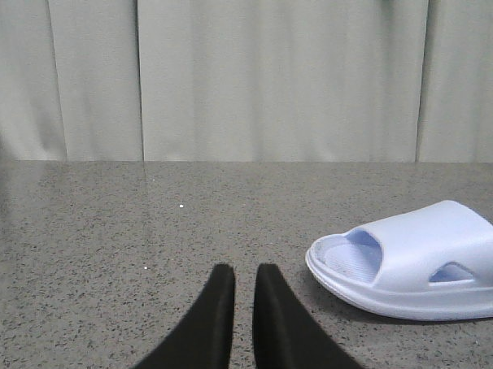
### Would you say the slipper at (429, 263) is left or right of the gripper? Use a full sentence.
The lateral correction needed for the slipper at (429, 263) is to the right.

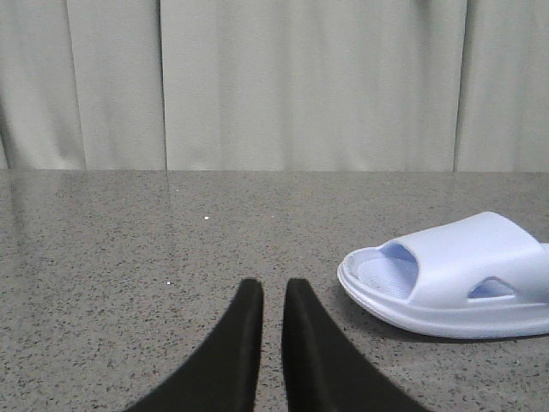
### Would you say the slipper at (467, 278) is left or right of the gripper? Use a full sentence.
The lateral correction needed for the slipper at (467, 278) is to the right.

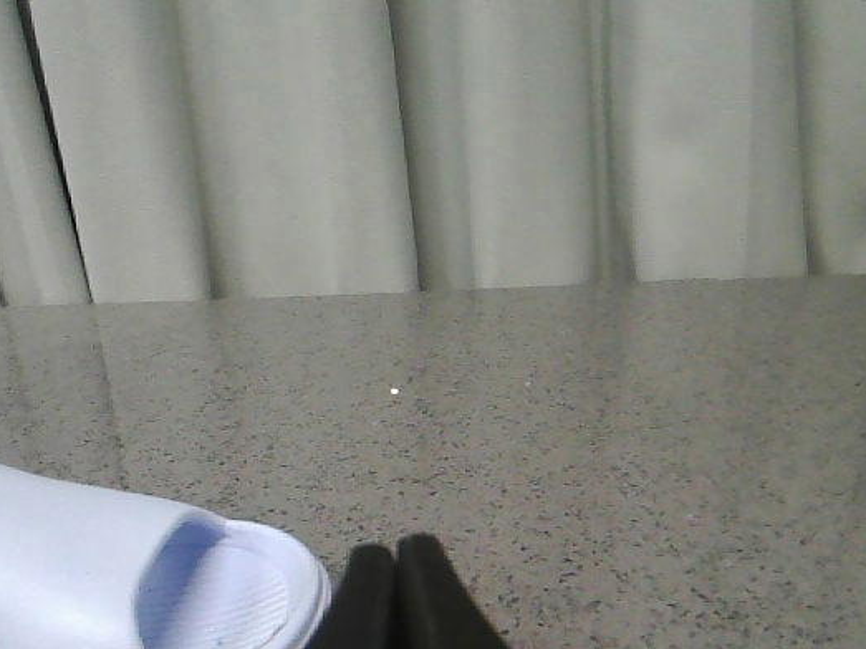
### Would you say the slipper at (62, 629) is left or right of the gripper? Use a full sentence.
The lateral correction needed for the slipper at (62, 629) is to the left.

